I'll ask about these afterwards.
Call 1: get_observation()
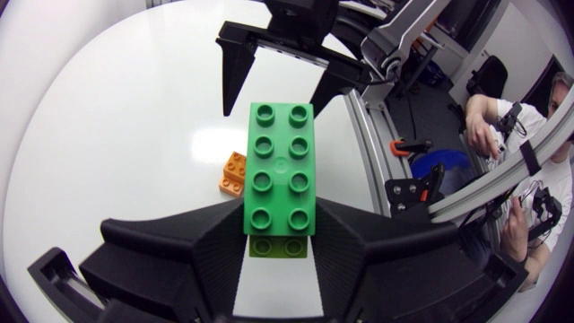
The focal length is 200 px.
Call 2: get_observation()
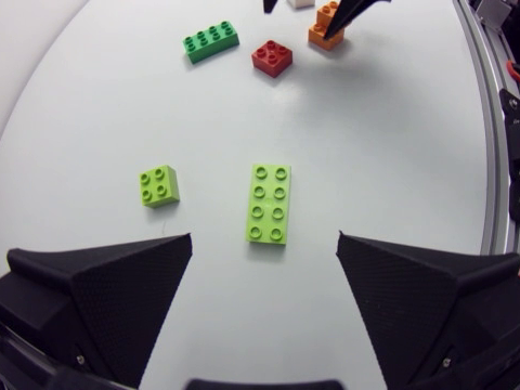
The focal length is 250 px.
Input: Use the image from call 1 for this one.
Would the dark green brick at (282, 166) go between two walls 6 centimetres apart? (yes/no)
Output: yes
